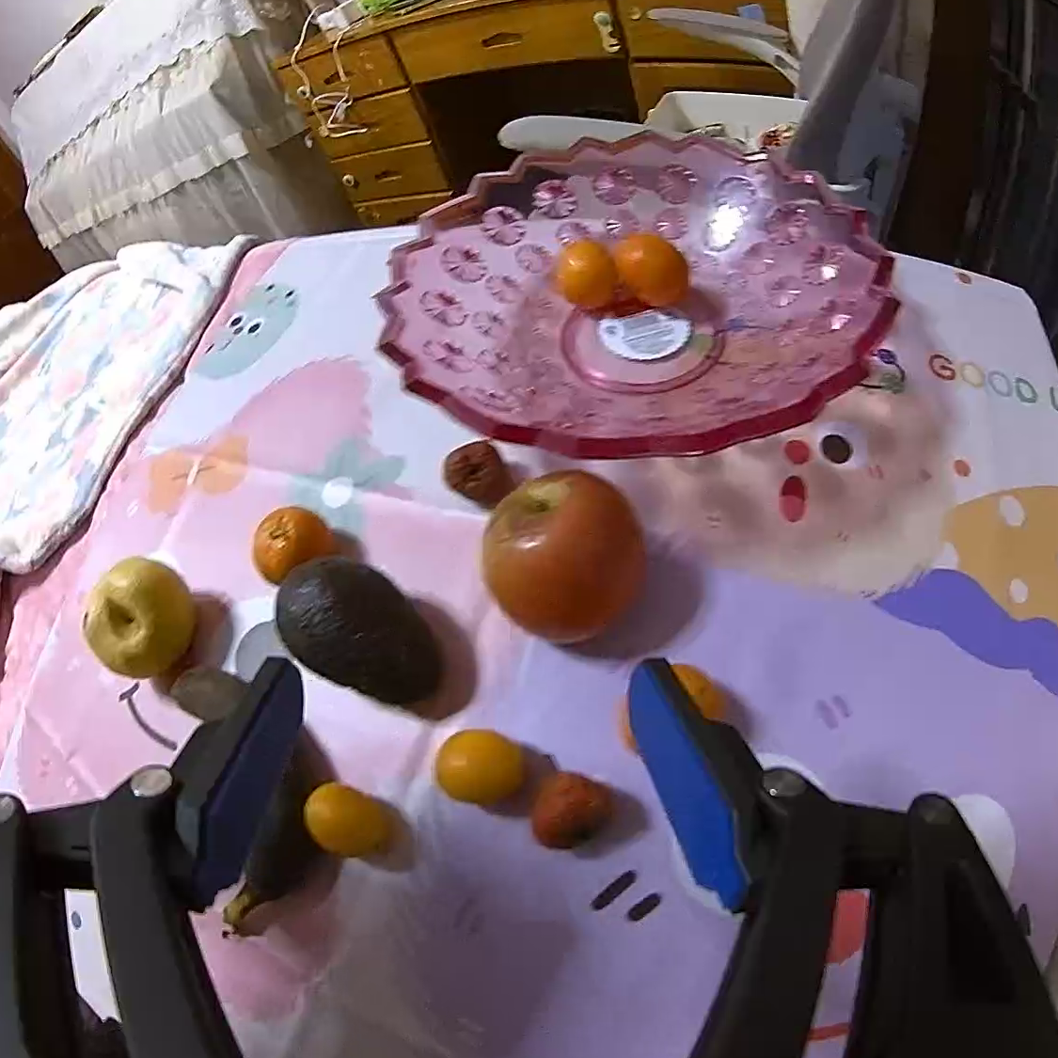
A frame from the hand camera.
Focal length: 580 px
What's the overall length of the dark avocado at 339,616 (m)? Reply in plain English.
The object referred to as the dark avocado at 339,616 is roughly 0.076 m long.
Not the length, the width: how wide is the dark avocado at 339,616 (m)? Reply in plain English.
Side to side, the width of the dark avocado at 339,616 is about 0.050 m.
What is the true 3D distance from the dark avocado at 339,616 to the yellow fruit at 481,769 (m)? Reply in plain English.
The direct distance between the dark avocado at 339,616 and the yellow fruit at 481,769 works out to 0.082 m.
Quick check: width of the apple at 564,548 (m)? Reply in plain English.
In reality, the apple at 564,548 is 0.063 m wide.
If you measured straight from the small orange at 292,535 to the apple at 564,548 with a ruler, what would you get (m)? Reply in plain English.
The distance separating the small orange at 292,535 and the apple at 564,548 is roughly 0.142 m.
